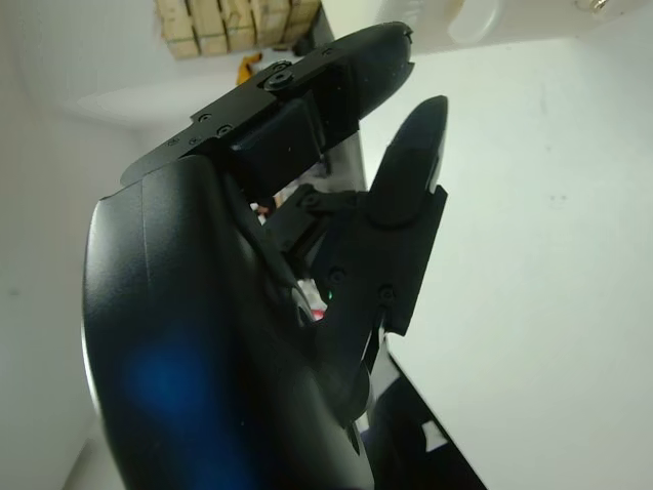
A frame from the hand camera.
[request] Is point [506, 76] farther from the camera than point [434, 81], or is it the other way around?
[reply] Point [434, 81] is the more distant one.
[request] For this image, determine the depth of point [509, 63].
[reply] Depth: 25.0 cm.
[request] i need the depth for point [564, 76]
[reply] 21.3 cm or so.
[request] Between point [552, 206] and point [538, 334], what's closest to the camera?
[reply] That's point [552, 206].
